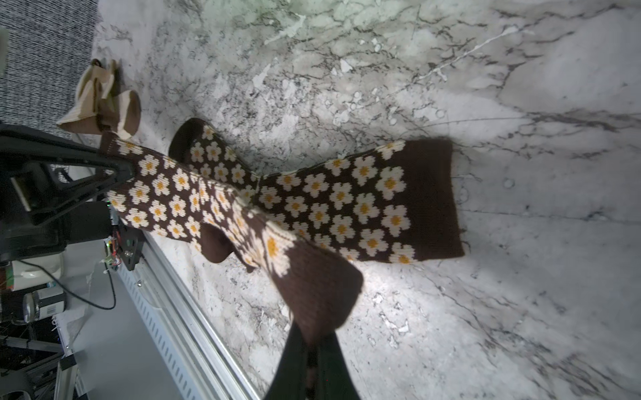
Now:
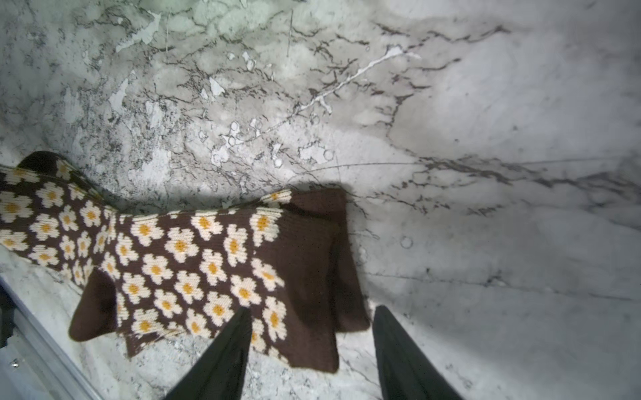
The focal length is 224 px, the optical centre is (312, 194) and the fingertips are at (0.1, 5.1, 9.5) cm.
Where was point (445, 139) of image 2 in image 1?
[553, 97]
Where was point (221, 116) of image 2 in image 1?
[346, 88]
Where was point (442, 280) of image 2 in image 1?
[541, 216]
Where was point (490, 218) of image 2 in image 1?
[595, 161]
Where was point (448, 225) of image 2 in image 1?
[551, 168]
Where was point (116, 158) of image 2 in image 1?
[251, 123]
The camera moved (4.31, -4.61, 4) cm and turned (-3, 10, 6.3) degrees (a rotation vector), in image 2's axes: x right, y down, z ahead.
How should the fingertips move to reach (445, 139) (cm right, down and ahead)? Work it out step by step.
Same point in image 1: (553, 97)
Lens distortion: small
Corrected for the turn = (553, 97) rotated by (3, -10, -6.3) degrees = (475, 77)
Parallax in y = 77 - 139 = -62 px
Pixels from centre = 77 - 194 = -117 px
Depth = (focal length · move down - pixels from centre · move ahead) / parallax = (224 · (-4.61) - (-117) · 4) / (-62) = (-1032.64 - (-468)) / (-62) = -564.64 / (-62) = 9.1 cm
Right of the camera ≈ 5.4 cm
Down from the camera ≈ -2.0 cm
From the fingertips = (right, down, depth) - fingertips = (5.4, -2.0, 9.1) - (0.1, 5.1, 9.5) = (5.3, -7.1, -0.4) cm
If I closed now, would that point be between the fingertips? no
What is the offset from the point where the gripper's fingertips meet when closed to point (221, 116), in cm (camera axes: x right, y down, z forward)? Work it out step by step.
Same point in image 1: (346, 88)
Lens distortion: small
Corrected for the turn = (346, 88) rotated by (3, -10, -6.3) degrees = (294, 73)
Parallax in x = 294 - 221 = 73 px
Pixels from centre = 294 - 312 = -18 px
Depth = (focal length · move right - pixels from centre · move ahead) / parallax = (224 · 4.31 - (-18) · 4) / 73 = (965.44 - (-72)) / 73 = 1037.44 / 73 = 14.2 cm
Right of the camera ≈ -5.7 cm
Down from the camera ≈ -4.6 cm
From the fingertips = (right, down, depth) - fingertips = (-5.7, -4.6, 14.2) - (0.1, 5.1, 9.5) = (-5.8, -9.7, 4.7) cm
If I closed now, would that point be between the fingertips? no
